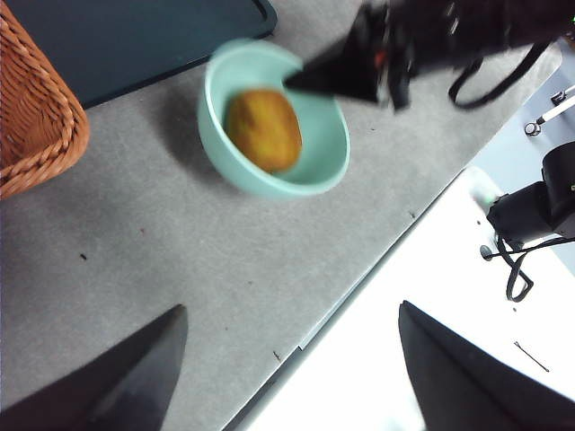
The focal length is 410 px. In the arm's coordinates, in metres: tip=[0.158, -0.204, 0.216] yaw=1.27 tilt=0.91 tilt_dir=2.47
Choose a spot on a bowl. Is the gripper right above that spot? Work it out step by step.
Bowl: pixel (314, 175)
Going straight down, the gripper lands at: (177, 378)
Offset right in the image: about 0.087 m
Offset up in the image: about 0.161 m
Image right, in the arm's axes = (cos(yaw), sin(yaw)) = (cos(1.27), sin(1.27)) = (0.296, 0.955)
Image up, in the arm's axes = (-sin(yaw), cos(yaw)) = (-0.955, 0.296)
Move = offset right * image right + offset up * image up = 0.087 * (0.296, 0.955) + 0.161 * (-0.955, 0.296) = (-0.128, 0.131) m
Goal = tip + move = (0.158, -0.204) + (-0.128, 0.131) = (0.030, -0.073) m
Length of the move = sqrt((-0.128)^2 + 0.131^2) = 0.183 m
Lined up (within 0.02 m)? 0.183 >= 0.02, so no
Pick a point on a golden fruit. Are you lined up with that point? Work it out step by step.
Golden fruit: pixel (262, 129)
Going straight down, the gripper lands at: (177, 378)
Offset right in the image: about 0.033 m
Offset up in the image: about 0.178 m
Image right, in the arm's axes = (cos(yaw), sin(yaw)) = (cos(1.27), sin(1.27)) = (0.296, 0.955)
Image up, in the arm's axes = (-sin(yaw), cos(yaw)) = (-0.955, 0.296)
Move = offset right * image right + offset up * image up = 0.033 * (0.296, 0.955) + 0.178 * (-0.955, 0.296) = (-0.160, 0.084) m
Goal = tip + move = (0.158, -0.204) + (-0.160, 0.084) = (-0.002, -0.120) m
Length of the move = sqrt((-0.160)^2 + 0.084^2) = 0.181 m
Lined up (within 0.02 m)? 0.181 >= 0.02, so no
